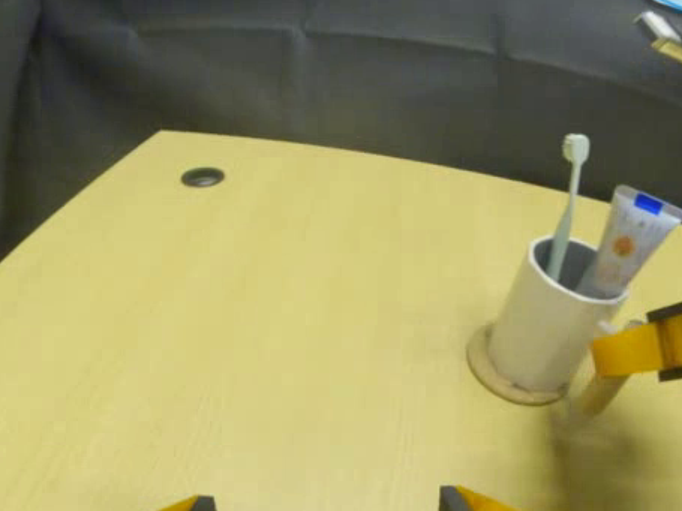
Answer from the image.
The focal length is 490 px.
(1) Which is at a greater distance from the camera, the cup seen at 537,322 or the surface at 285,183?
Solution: the surface at 285,183
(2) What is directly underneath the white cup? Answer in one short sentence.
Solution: The white cup is standing on a round, tan coaster.
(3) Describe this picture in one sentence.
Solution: A white cup holding a toothbrush and a tube of toothpaste stands on a round coaster on a light wooden table, with orange gripper parts at the edges and a dark covering behind.
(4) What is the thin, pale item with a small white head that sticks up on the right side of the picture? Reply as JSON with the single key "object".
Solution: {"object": "toothbrush"}
